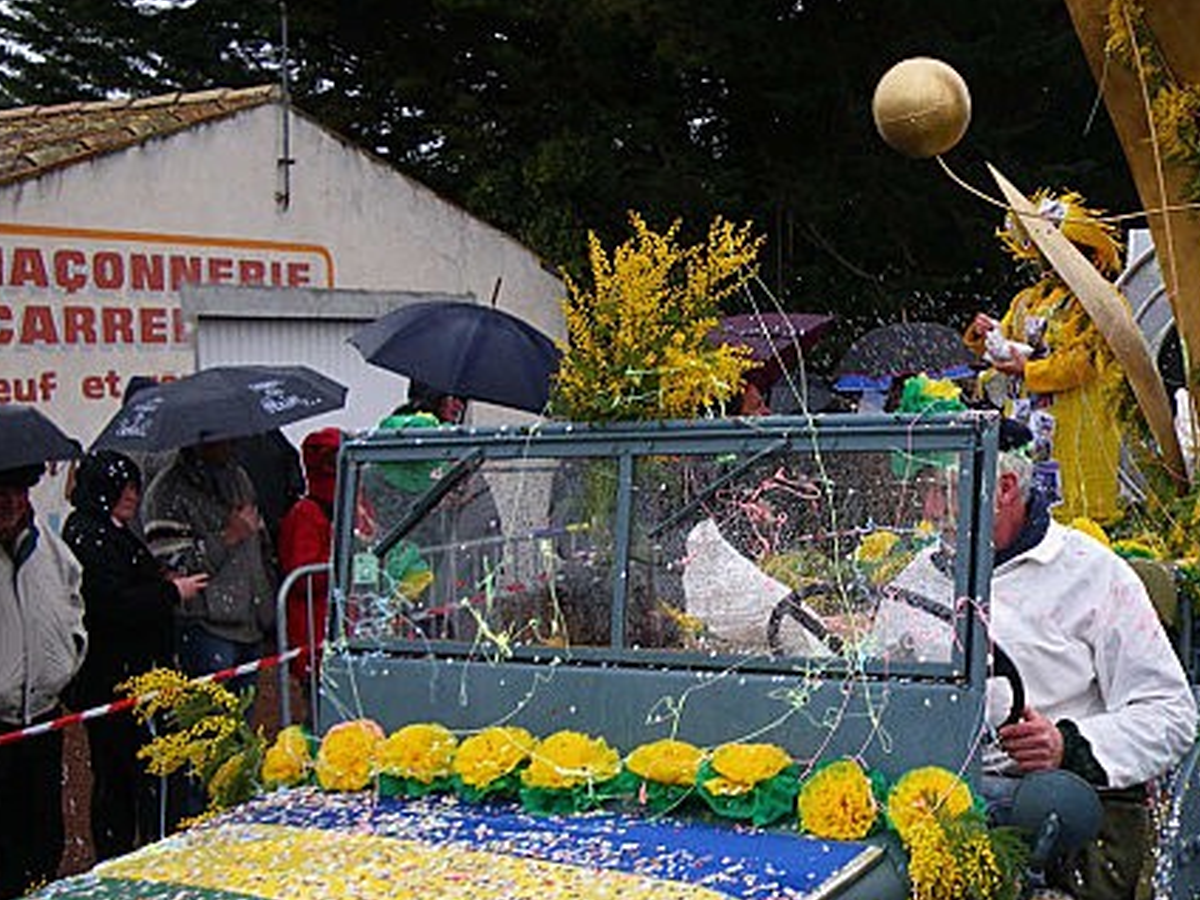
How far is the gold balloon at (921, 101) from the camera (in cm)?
450.0
